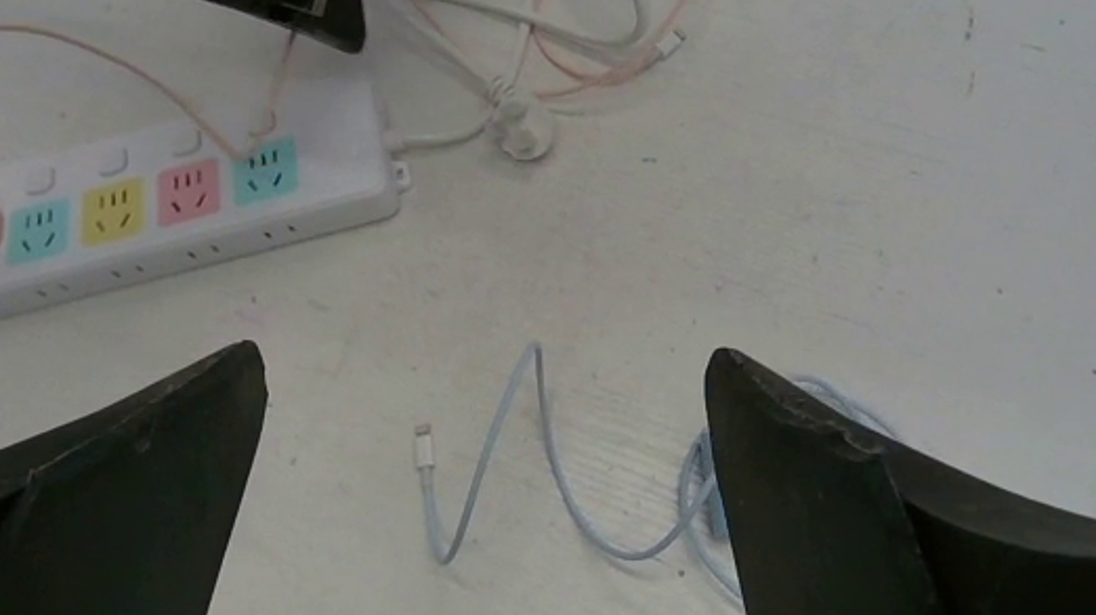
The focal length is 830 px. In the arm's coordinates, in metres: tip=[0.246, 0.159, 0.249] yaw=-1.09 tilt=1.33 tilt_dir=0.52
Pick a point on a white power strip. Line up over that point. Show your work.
White power strip: at (141, 206)
Where the gripper would land: (586, 541)
Gap right in the picture ≈ -0.224 m
Gap up in the picture ≈ 0.164 m
Picture right, in the arm's axes = (cos(yaw), sin(yaw)) = (cos(-1.09), sin(-1.09)) = (0.462, -0.887)
Picture up, in the arm's axes = (-sin(yaw), cos(yaw)) = (0.887, 0.462)
Move = gap right * picture right + gap up * picture up = -0.224 * (0.462, -0.887) + 0.164 * (0.887, 0.462) = (0.042, 0.274) m
Goal = tip + move = (0.246, 0.159) + (0.042, 0.274) = (0.288, 0.433) m
Distance to move = sqrt(0.042^2 + 0.274^2) = 0.277 m
Lined up already (within 0.02 m)? 0.277 >= 0.02, so no
